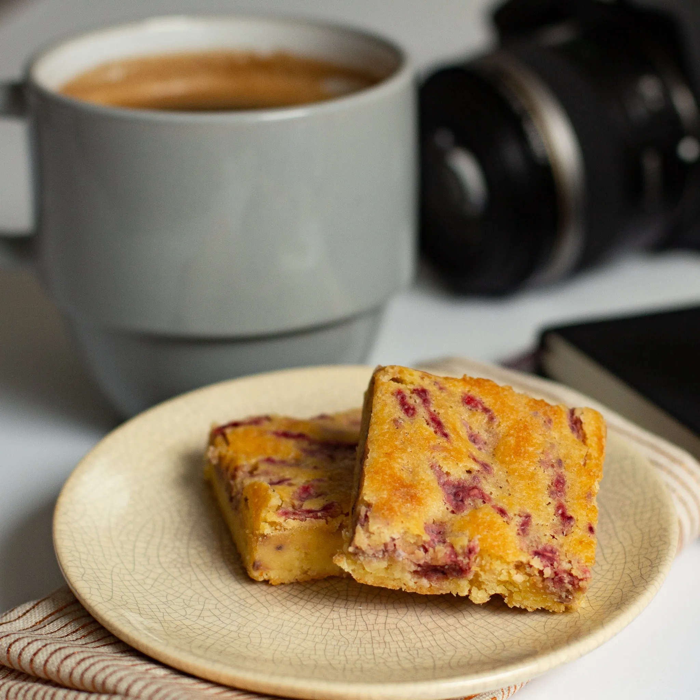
| the coffee in mug at 217,81 length estimate (inches) | 3.2 |
| the blondie square at 473,492 measured width (inches) | 1.9 |
| dist the blondie square at 473,492 to the coffee in mug at 217,81 (inches) | 5.9 |
